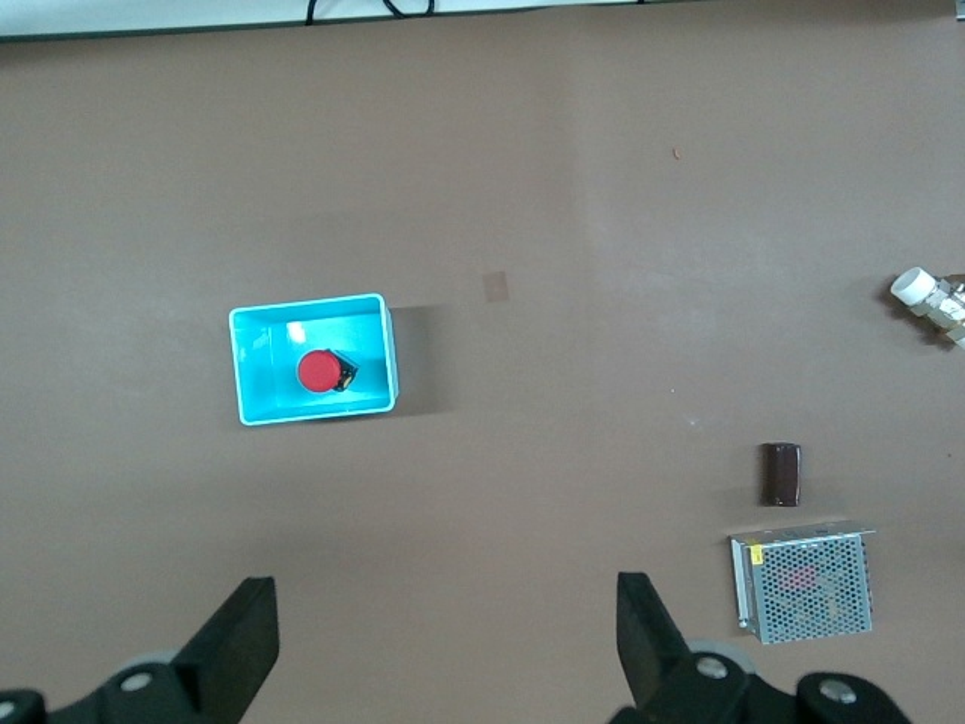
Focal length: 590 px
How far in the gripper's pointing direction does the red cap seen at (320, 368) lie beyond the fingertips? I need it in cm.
36.5 cm.
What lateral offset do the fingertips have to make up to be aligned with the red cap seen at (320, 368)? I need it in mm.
Left 140 mm.
